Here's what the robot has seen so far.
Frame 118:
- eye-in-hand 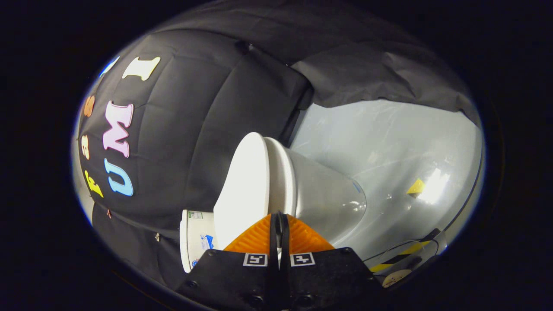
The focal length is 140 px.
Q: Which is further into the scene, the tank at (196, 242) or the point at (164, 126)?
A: The point at (164, 126).
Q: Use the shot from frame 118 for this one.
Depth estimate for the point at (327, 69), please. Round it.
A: 53cm.
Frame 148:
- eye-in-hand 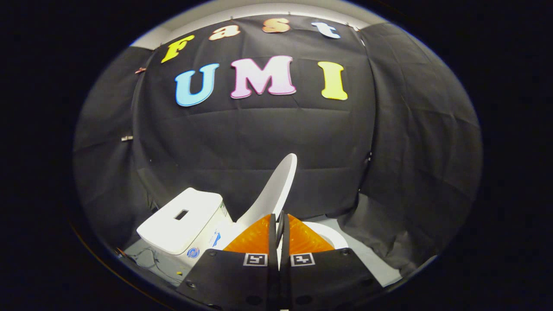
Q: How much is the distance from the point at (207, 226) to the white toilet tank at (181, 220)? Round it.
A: 10cm.
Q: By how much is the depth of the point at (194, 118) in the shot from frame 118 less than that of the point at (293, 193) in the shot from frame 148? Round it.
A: 31cm.
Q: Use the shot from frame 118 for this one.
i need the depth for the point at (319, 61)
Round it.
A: 50cm.
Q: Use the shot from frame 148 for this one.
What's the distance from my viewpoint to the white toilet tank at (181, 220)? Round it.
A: 34cm.
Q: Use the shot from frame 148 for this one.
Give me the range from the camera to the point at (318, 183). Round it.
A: 95cm.
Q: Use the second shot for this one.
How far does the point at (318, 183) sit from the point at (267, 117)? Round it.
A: 62cm.
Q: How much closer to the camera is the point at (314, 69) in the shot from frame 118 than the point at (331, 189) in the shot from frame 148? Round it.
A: 38cm.
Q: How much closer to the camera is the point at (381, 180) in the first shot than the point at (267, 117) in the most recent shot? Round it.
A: 43cm.
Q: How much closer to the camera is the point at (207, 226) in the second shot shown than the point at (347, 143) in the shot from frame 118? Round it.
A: 16cm.
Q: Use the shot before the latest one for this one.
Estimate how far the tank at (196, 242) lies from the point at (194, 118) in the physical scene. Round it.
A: 72cm.
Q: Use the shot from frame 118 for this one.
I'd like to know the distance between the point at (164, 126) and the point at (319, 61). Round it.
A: 94cm.
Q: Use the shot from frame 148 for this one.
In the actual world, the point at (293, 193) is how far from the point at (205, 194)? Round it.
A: 60cm.
